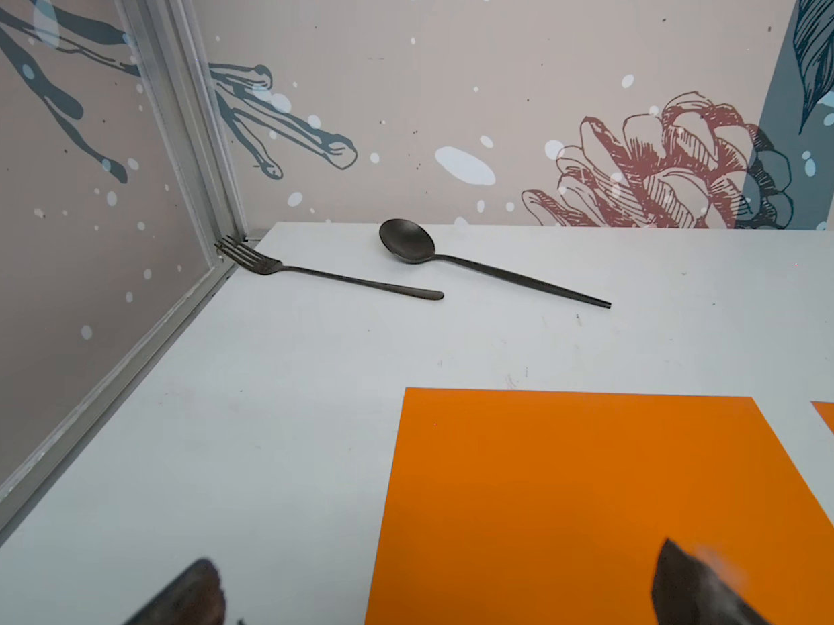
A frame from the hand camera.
how far to the fork from the fingertips
(a) 0.569 m (b) 0.370 m (c) 0.241 m (d) 0.157 m
(b) 0.370 m
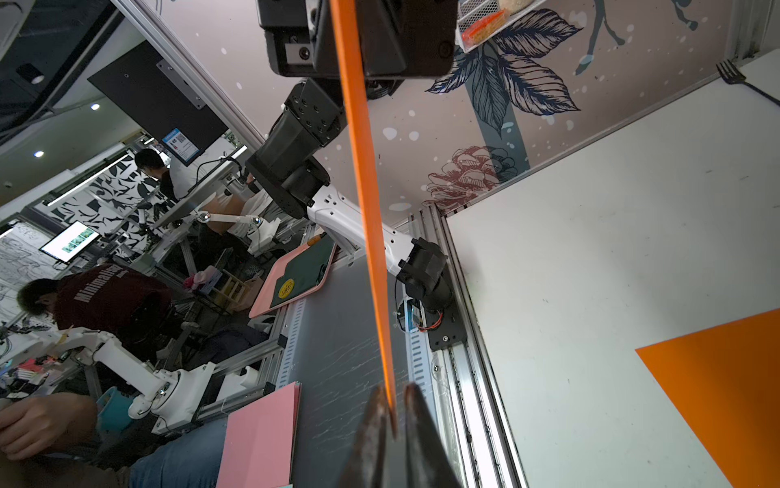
how far to the narrower orange sheet at pixel <716, 368> from the fingertips
(a) 0.213 m (b) 0.444 m
(b) 0.444 m
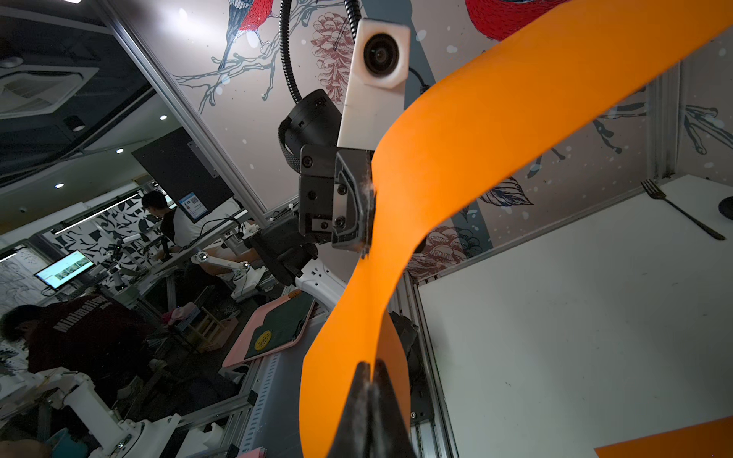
how far to the narrower orange sheet at pixel <596, 48> from the fingertips
(a) 0.110 m (b) 0.054 m
(a) 0.110 m
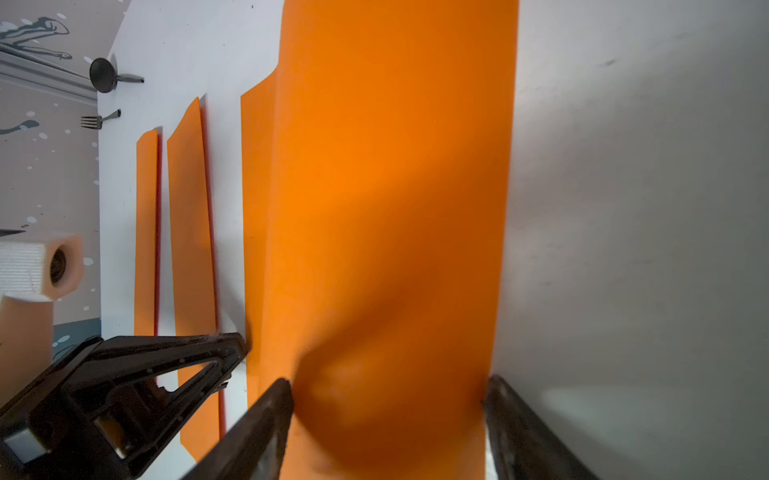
how far to the orange strip at pixel <188, 187> from the fingertips
(a) 1.672 m (b) 0.907 m (c) 0.267 m (d) 0.492 m
(c) 0.267 m
